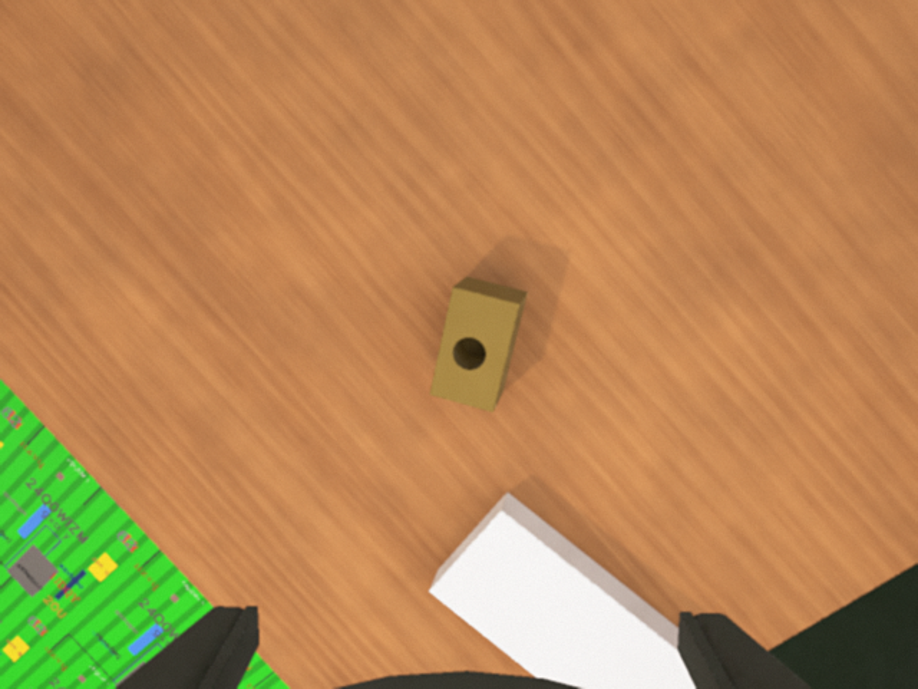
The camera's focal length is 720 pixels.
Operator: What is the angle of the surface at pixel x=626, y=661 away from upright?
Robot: about 90 deg
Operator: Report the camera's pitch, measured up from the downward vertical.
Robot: about 18 deg
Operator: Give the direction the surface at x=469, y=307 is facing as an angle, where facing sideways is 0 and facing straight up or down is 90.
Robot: about 90 deg
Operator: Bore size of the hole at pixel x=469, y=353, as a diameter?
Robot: about 2 centimetres
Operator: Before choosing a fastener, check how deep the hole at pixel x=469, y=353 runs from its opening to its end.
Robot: about 3 centimetres
